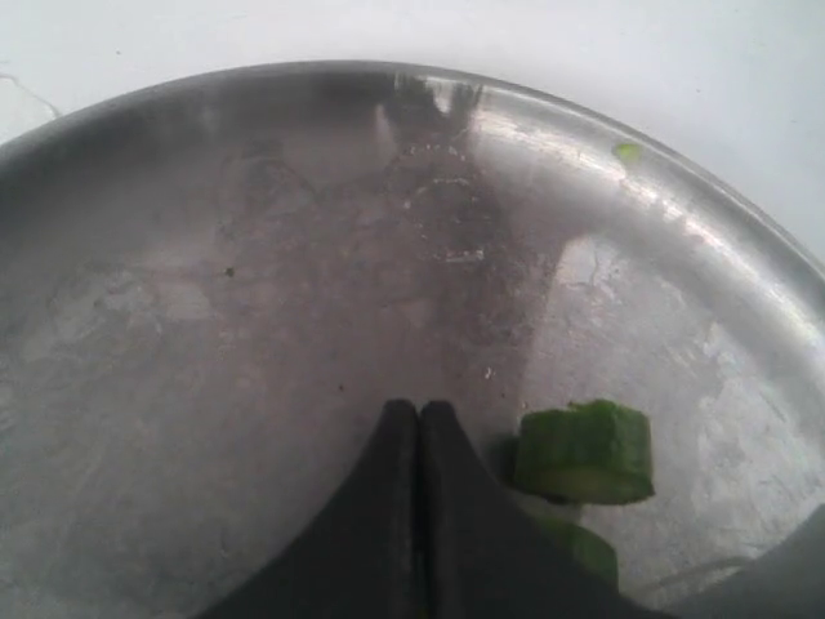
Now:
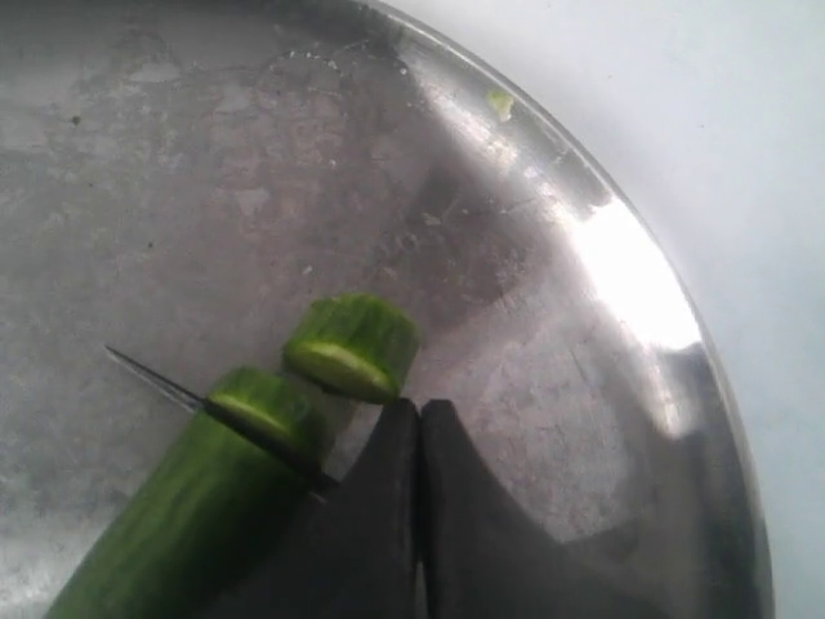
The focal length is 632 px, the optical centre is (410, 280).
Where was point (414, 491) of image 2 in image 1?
on the gripper
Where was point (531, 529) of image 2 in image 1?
on the gripper
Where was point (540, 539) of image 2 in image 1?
on the gripper
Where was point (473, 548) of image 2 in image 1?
on the gripper
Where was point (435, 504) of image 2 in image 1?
on the gripper
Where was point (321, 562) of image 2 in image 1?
on the gripper
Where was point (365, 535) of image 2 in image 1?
on the gripper
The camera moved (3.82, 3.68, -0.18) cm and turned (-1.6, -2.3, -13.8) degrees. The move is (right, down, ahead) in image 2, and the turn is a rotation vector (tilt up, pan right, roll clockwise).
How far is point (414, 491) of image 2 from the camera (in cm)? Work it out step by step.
In image 1: it moves with the camera, so can't triangulate
Estimated depth ~ 9.1 cm
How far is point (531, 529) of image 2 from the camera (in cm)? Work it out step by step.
In image 1: it moves with the camera, so can't triangulate
Estimated depth ~ 7.6 cm
